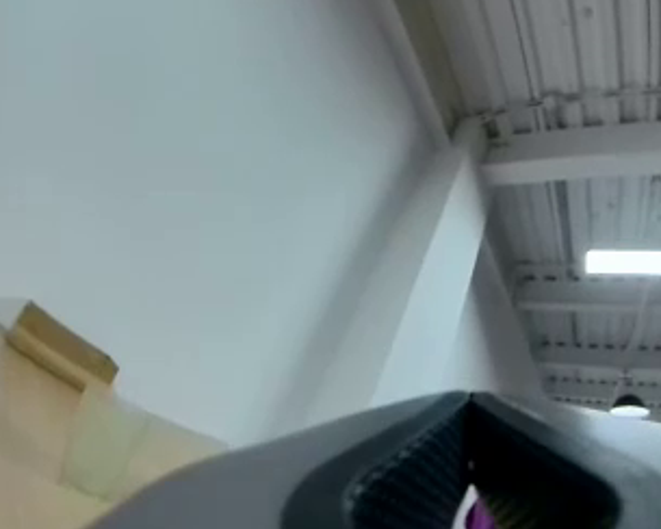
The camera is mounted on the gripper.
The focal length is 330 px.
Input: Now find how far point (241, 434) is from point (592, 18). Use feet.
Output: 7.6
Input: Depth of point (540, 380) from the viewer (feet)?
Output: 13.2
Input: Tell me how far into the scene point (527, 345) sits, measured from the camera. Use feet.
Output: 11.0
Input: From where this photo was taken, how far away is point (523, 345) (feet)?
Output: 10.7
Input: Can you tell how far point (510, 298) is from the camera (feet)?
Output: 8.9
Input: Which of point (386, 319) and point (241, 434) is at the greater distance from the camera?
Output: point (386, 319)
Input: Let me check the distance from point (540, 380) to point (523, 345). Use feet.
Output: 4.5
